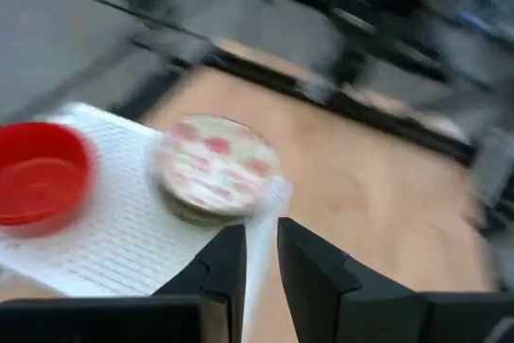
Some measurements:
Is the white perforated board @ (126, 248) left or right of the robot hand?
left

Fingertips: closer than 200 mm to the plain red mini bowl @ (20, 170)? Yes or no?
No

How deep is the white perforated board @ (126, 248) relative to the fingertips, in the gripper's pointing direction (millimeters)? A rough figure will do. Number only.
170

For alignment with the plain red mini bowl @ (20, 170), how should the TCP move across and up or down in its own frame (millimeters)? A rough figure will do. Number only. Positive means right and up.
[-238, -53]

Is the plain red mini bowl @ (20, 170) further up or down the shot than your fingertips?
Up

